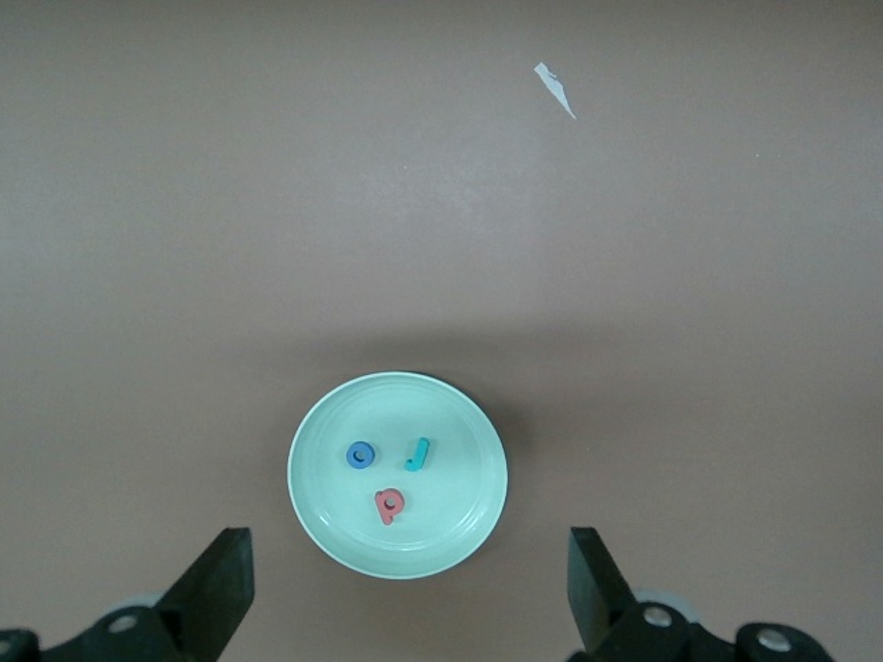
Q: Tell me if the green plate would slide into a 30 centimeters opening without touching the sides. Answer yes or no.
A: Yes.
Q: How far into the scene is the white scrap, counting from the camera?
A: Approximately 44.8 centimeters.
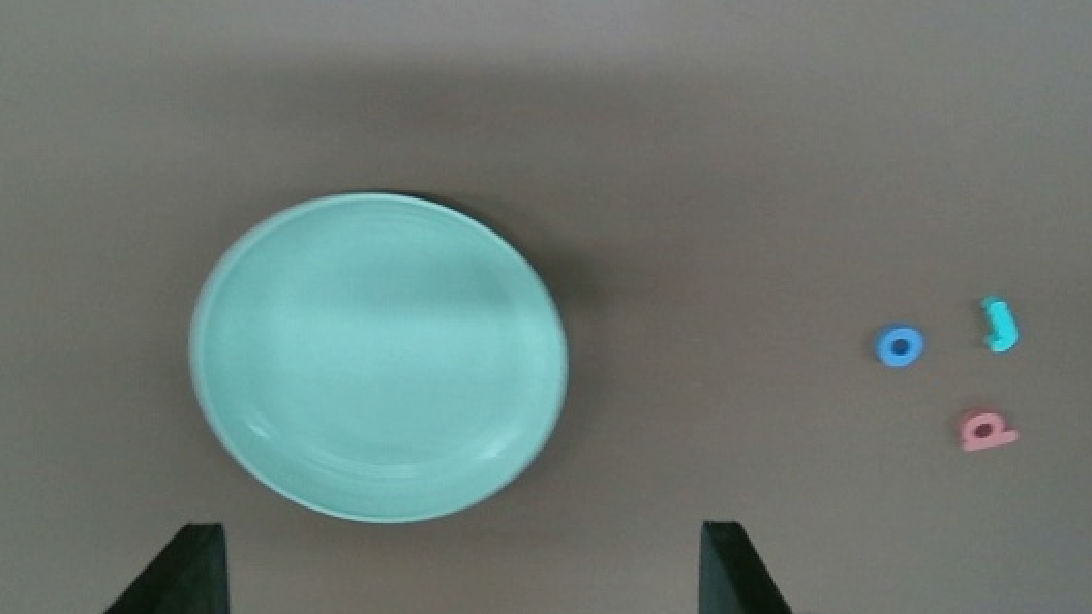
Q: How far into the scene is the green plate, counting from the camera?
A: Approximately 44.9 centimeters.
